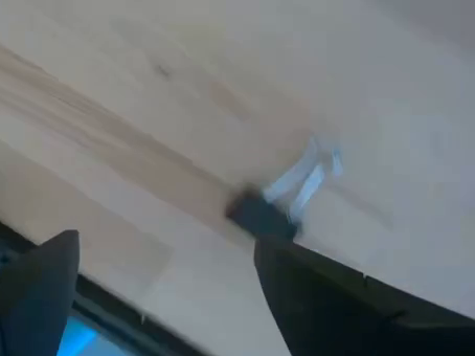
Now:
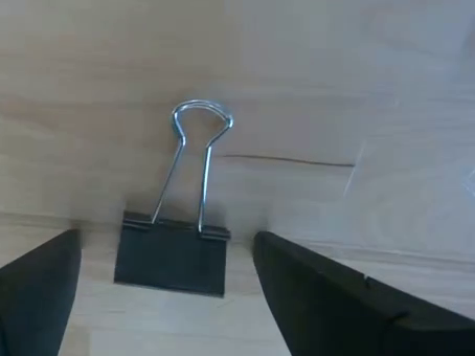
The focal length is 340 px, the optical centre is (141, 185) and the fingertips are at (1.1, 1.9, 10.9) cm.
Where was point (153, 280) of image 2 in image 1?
[250, 227]
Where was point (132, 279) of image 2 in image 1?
[235, 221]
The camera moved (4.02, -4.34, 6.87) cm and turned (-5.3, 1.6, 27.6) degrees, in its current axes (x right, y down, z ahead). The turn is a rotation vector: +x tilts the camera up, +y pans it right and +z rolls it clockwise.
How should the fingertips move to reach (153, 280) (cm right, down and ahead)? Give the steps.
In image 1: (250, 227)
Lens distortion: small
With the camera's turn undone = (250, 227) rotated by (5.3, -1.6, -27.6) degrees = (240, 144)
Shift in y = 144 - 280 = -136 px
Pixels from centre = 144 - 185 = -41 px
Depth = (focal length * move down - pixels from centre * move ahead) / shift = (340 * (-4.34) - (-41) * 6.87) / (-136) = (-1475.6 - (-281.67)) / (-136) = -1193.93 / (-136) = 8.8 cm
Right of the camera = (x - centre x) * depth / focal length = (153 - 141) * 8.8 / 340 = 0.3 cm
Down from the camera = (y - centre y) * depth / focal length = (280 - 185) * 8.8 / 340 = 2.5 cm
From the fingertips = (right, down, depth) - fingertips = (0.3, 2.5, 8.8) - (1.1, 1.9, 10.9) = (-0.8, 0.6, -2.1) cm
Would closing now pinch that exact spot? yes
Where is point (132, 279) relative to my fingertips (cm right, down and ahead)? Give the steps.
In image 1: (235, 221)
Lens distortion: small
With the camera's turn undone = (235, 221) rotated by (5.3, -1.6, -27.6) degrees = (224, 145)
Shift in y = 145 - 279 = -134 px
Pixels from centre = 145 - 185 = -40 px
Depth = (focal length * move down - pixels from centre * move ahead) / shift = (340 * (-4.34) - (-40) * 6.87) / (-134) = (-1475.6 - (-274.8)) / (-134) = -1200.8 / (-134) = 9.0 cm
Right of the camera = (x - centre x) * depth / focal length = (132 - 141) * 9.0 / 340 = -0.2 cm
Down from the camera = (y - centre y) * depth / focal length = (279 - 185) * 9.0 / 340 = 2.5 cm
From the fingertips = (right, down, depth) - fingertips = (-0.2, 2.5, 9.0) - (1.1, 1.9, 10.9) = (-1.3, 0.6, -1.9) cm
Would closing now pinch that exact spot? yes
